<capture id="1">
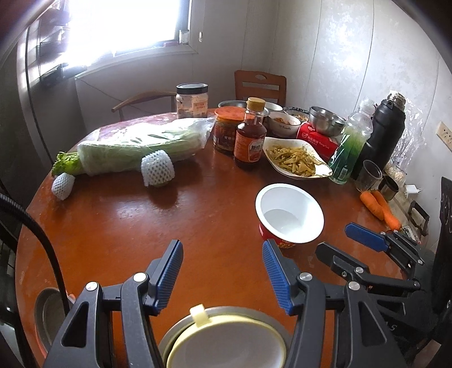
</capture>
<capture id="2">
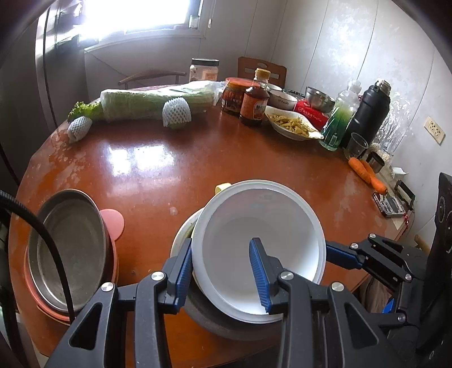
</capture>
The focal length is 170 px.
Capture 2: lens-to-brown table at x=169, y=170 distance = 26.9 cm
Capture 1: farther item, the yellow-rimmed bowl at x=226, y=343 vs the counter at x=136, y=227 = The counter
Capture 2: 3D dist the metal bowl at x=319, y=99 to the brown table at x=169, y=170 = 49.7 cm
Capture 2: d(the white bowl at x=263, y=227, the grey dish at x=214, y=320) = 9.5 cm
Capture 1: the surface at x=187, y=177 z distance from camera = 34.4 cm
